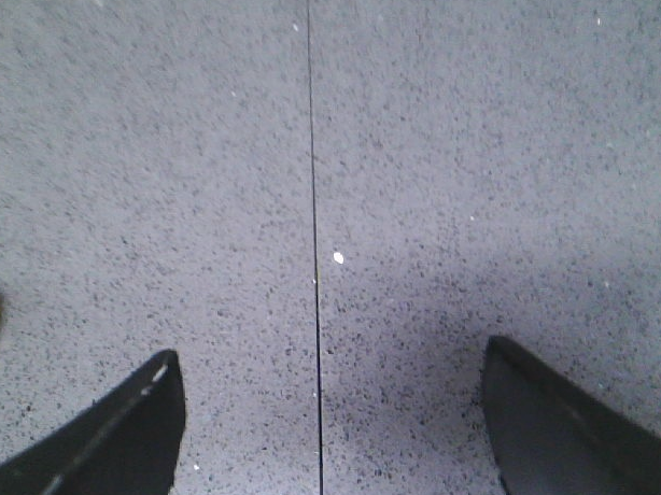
From the viewpoint of this photo, the surface at (28, 59) is 38.0 centimetres away.
The surface at (140, 11) has a depth from the camera of 38.6 centimetres.
The surface at (160, 471) lies at roughly 9.9 centimetres from the camera.
Between the surface at (75, 281) and the surface at (155, 483), the lens is nearest to the surface at (155, 483).
When the surface at (317, 58) and the surface at (545, 311) are compared by distance to the camera, the closer is the surface at (545, 311).
